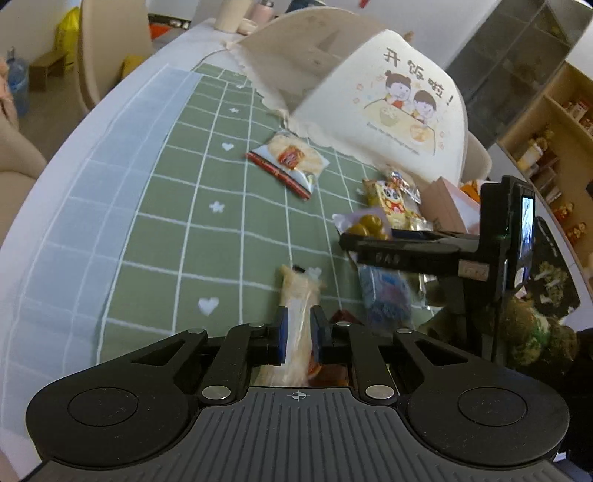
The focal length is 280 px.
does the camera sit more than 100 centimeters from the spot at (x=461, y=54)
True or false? true
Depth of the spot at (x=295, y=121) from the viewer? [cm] approx. 41.0 centimeters
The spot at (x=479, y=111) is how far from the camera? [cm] approx. 134.4 centimeters
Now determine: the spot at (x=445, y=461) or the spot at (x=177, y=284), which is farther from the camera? the spot at (x=177, y=284)
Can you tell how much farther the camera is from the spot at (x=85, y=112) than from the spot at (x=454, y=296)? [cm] approx. 35.6 centimeters
